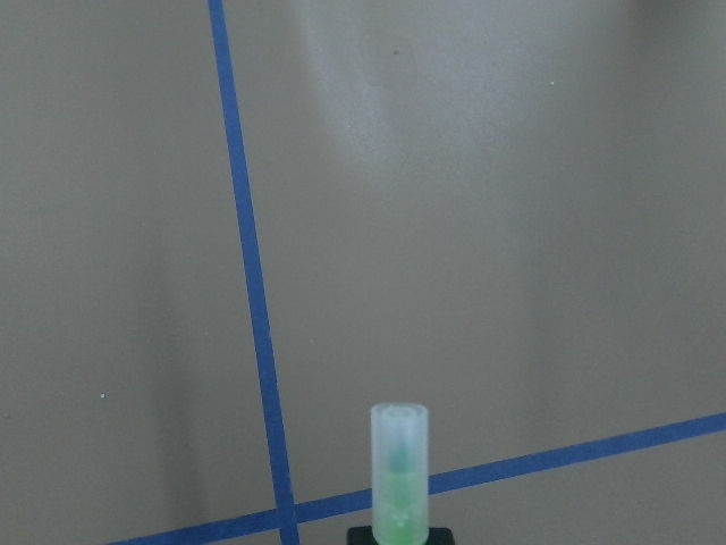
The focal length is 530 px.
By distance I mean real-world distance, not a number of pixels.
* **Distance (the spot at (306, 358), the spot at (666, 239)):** 25.3cm
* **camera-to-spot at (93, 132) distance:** 34.1cm
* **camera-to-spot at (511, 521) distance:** 30.0cm
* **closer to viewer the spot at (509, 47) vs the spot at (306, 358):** the spot at (306, 358)
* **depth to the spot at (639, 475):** 31.3cm
